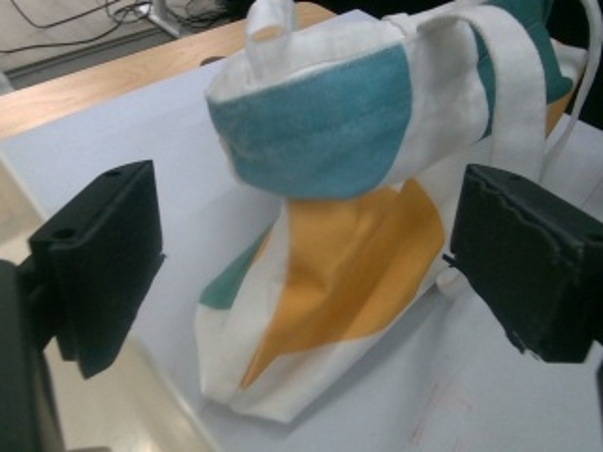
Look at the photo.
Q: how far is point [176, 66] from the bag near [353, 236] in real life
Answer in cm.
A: About 40.2 centimetres.
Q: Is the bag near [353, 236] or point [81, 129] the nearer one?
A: Looks like the bag near [353, 236].
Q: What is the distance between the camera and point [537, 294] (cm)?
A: Roughly 8.1 centimetres from the viewpoint.
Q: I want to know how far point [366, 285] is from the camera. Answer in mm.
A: Looks like 227 millimetres.
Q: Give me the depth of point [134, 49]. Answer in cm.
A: The depth is 162.5 centimetres.
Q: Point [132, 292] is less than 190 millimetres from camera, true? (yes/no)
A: yes
